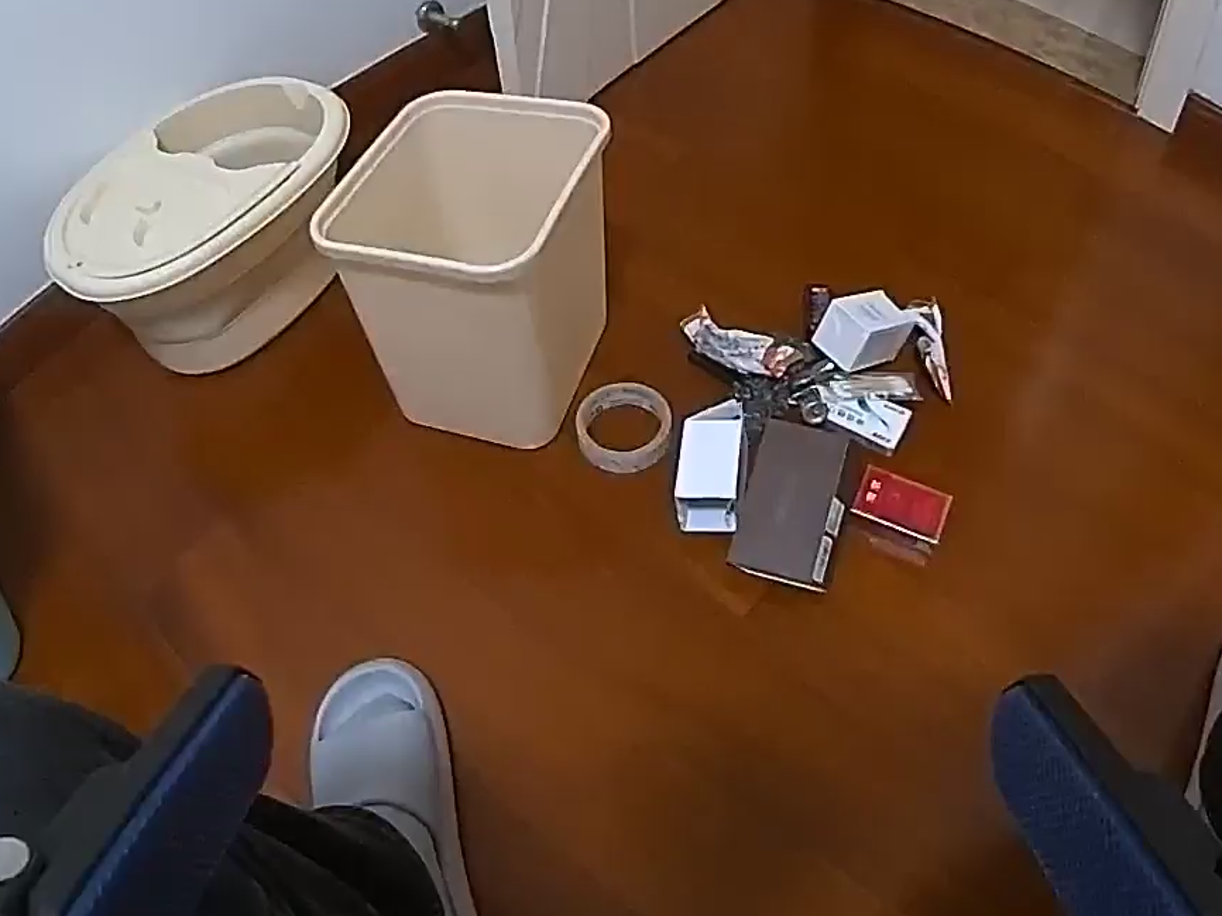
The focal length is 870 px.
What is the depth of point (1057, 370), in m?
0.872
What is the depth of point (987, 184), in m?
1.070
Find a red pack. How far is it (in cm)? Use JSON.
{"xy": [900, 500], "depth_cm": 75.9}
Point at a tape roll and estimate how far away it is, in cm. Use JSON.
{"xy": [621, 429], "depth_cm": 84.8}
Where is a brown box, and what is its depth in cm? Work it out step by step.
Location: (790, 503)
Opposite edges: (768, 580), (819, 425)
Size in pixels = sqrt((819 - 768)**2 + (580 - 425)**2) = 163 px
Physical size ~ 14.3 cm
Depth = focal length * physical size / size in pixels = 870 * 14.3 / 163 = 76.3 cm
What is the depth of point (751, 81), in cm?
123.5
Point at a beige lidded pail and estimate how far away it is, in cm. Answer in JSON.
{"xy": [198, 220], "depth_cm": 78.2}
